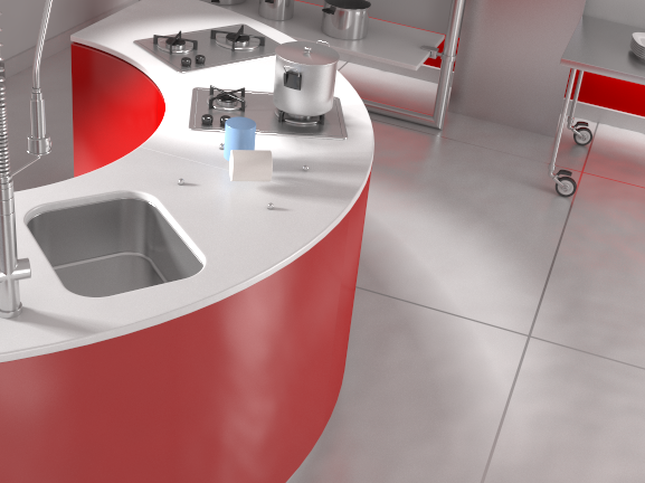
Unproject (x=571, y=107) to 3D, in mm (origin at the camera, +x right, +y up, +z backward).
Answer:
(1291, 692, -5025)

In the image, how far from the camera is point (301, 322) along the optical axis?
2.51 metres

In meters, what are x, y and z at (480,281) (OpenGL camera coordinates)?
(0.63, -0.16, -3.93)

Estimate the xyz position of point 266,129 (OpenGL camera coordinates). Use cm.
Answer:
(-16, 33, -288)

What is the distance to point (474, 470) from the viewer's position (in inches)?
119

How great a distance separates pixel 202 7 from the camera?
147 inches

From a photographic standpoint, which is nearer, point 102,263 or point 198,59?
point 102,263

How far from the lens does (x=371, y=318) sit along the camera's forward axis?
365cm

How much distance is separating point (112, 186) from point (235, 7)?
2858 mm

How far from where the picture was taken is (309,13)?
5211mm

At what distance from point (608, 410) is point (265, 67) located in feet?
5.35

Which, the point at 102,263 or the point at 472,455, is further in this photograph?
the point at 472,455

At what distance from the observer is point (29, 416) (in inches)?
80.9

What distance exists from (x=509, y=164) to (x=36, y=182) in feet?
7.19

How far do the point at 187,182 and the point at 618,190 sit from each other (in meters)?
2.79

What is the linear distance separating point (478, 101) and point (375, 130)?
633 millimetres

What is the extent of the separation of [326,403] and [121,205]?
86cm

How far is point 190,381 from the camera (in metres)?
2.25

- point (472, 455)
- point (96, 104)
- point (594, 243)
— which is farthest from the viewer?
point (594, 243)

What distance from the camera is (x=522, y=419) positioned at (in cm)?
324

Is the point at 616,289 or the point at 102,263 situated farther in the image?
the point at 616,289

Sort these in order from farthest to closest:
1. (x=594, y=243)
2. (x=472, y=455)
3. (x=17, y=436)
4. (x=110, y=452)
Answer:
(x=594, y=243) → (x=472, y=455) → (x=110, y=452) → (x=17, y=436)

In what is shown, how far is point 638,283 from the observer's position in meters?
4.02
